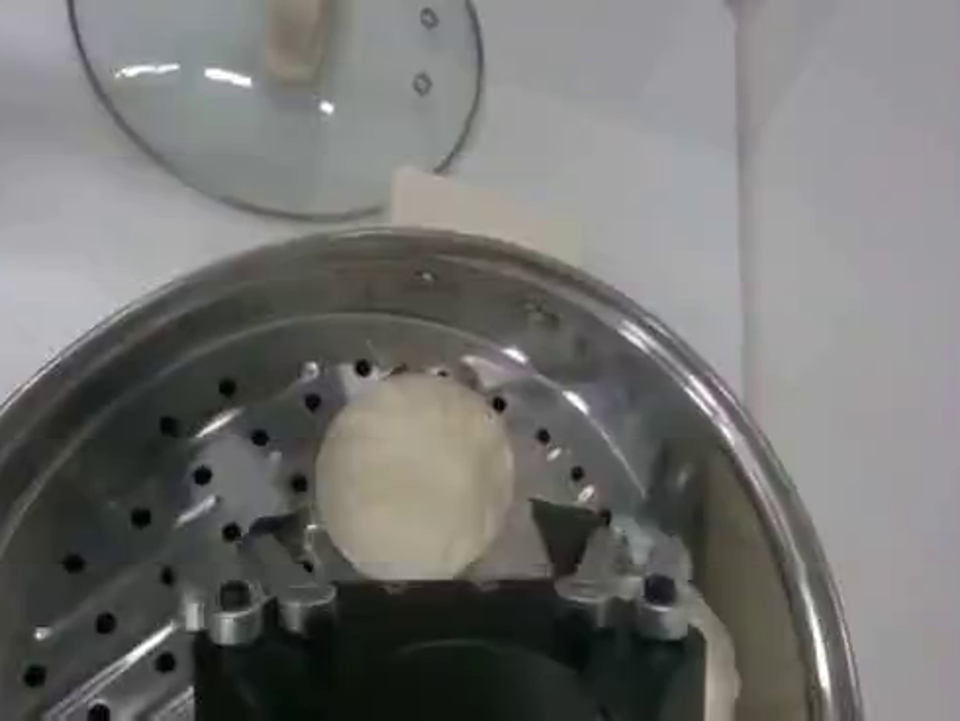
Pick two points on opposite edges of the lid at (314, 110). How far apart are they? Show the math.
Real size ≈ 25.4 cm
Opposite edges: (108, 110), (475, 110)
Apparent size = 475 − 108 = 367 px
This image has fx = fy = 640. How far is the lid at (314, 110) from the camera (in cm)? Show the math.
Depth = focal length × real size / apparent size = 640 × 25.4 / 367 = 44.3 cm
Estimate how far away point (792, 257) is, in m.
0.498
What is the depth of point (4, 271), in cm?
35.6
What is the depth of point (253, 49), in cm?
43.1
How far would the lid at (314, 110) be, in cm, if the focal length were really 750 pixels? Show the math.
Depth = focal length × real size / apparent size = 750 × 25.4 / 367 = 51.9 cm
